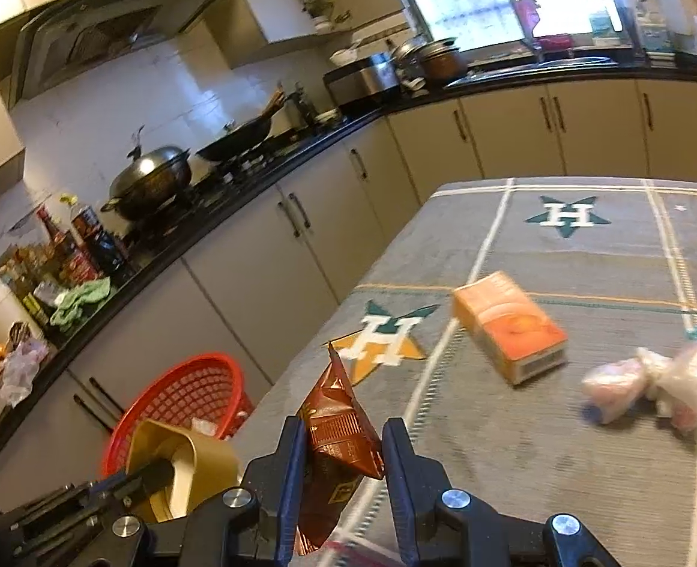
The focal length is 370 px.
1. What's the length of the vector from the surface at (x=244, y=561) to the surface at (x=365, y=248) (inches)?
roughly 55.0 inches
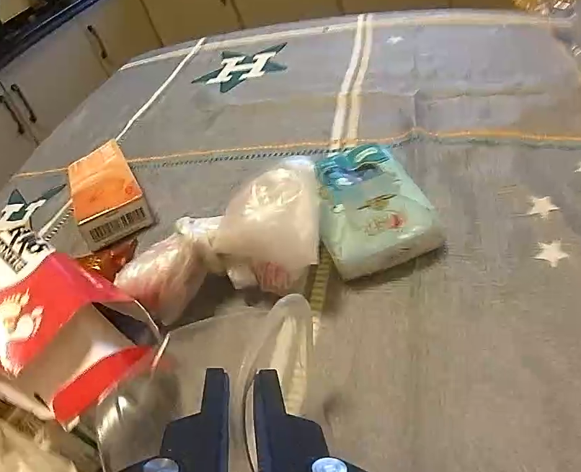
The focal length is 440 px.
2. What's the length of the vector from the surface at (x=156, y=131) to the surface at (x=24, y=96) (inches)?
roughly 36.3 inches
